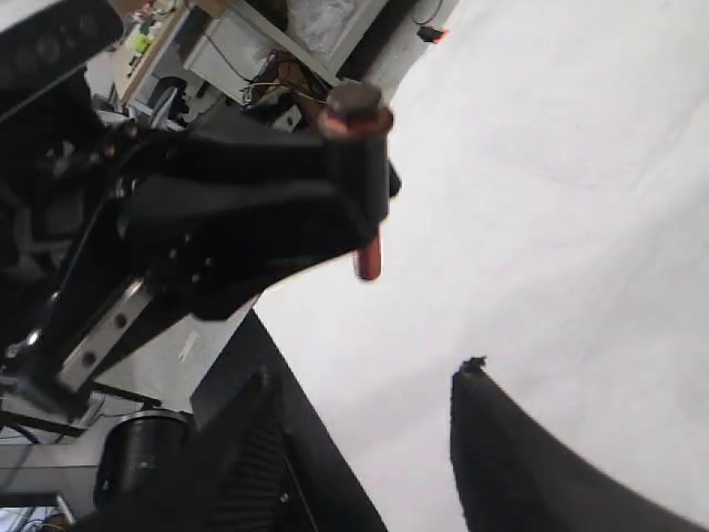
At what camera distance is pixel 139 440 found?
46.1 centimetres

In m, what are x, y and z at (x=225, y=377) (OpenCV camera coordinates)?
(-0.178, 0.179, 0.727)

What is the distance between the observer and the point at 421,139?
62.9cm

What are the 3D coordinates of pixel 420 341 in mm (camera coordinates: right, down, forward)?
(55, 89, 490)

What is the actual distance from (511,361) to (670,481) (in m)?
0.131

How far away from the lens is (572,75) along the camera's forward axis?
1.625 ft

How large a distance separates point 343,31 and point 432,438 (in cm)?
259.5

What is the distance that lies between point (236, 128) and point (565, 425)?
311mm

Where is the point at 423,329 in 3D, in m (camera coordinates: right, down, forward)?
(0.058, 0.079, 0.495)

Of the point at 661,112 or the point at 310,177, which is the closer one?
the point at 310,177

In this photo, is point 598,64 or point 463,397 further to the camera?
point 598,64

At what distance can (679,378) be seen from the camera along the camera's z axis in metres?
0.322

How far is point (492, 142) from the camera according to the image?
0.537 meters

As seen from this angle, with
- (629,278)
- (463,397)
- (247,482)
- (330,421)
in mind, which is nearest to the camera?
(247,482)

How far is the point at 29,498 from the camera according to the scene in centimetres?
41.3

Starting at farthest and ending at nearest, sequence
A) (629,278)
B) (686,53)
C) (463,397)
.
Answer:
(686,53) > (629,278) > (463,397)

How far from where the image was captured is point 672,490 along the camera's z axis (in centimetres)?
29.9

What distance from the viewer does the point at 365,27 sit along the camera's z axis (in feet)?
8.893

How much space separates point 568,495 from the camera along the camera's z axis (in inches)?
2.82

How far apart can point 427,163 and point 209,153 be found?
474mm

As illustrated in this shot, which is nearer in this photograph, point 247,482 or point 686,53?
point 247,482

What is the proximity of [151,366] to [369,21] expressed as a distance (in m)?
2.160

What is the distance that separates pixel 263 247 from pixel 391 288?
1.355 ft
